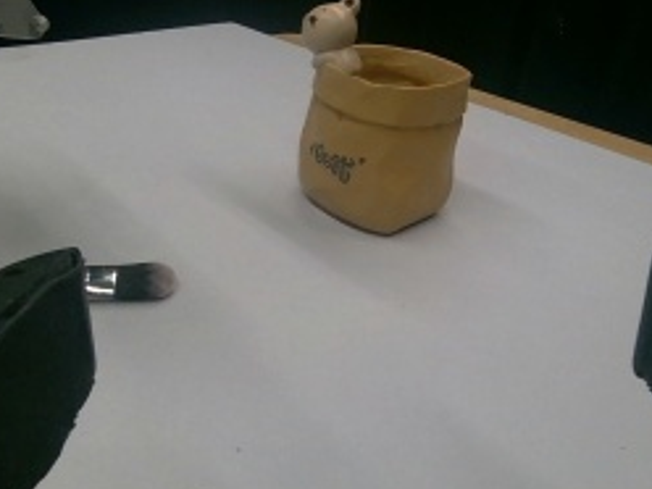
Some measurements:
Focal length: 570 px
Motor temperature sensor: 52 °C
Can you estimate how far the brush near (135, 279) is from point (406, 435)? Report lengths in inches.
About 5.0 inches.
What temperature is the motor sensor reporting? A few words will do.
52 °C
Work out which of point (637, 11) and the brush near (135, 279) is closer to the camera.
The brush near (135, 279).
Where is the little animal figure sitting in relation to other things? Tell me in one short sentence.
The little animal figure is on the rim of the yellowish-tan pot.
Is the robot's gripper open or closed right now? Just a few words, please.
It is open.
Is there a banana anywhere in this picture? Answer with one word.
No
